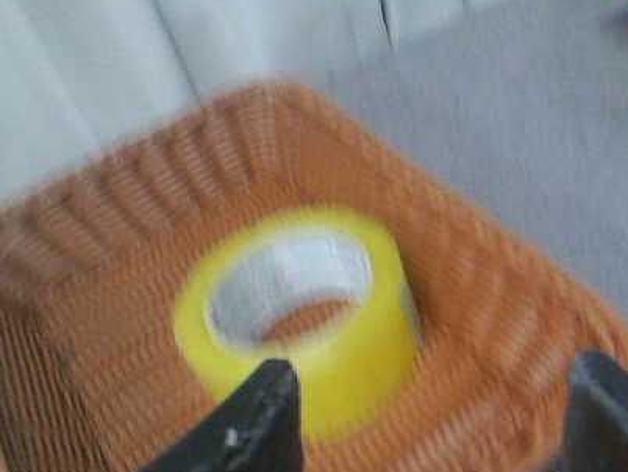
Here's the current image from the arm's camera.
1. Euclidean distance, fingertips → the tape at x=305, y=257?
285 mm
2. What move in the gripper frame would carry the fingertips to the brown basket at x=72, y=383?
179 mm to the left / 145 mm down / 254 mm forward
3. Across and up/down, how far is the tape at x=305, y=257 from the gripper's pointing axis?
58 mm to the left / 81 mm down
